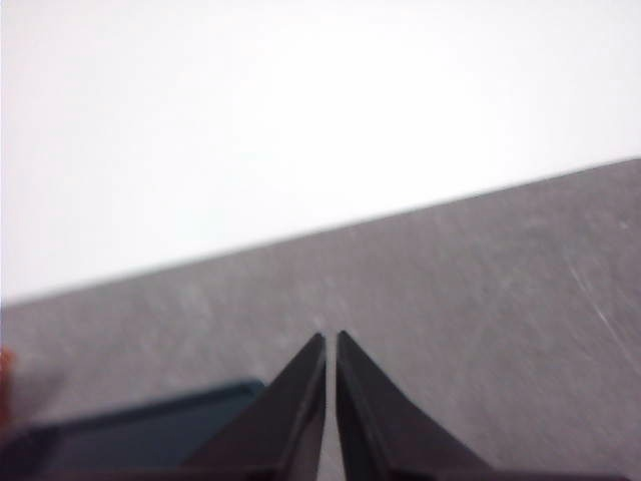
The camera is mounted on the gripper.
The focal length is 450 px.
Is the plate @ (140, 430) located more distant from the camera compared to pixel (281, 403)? Yes
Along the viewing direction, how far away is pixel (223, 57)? 65.6 cm
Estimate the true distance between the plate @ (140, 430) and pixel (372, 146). 50.3 cm
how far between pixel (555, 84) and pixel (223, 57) 49.1 cm
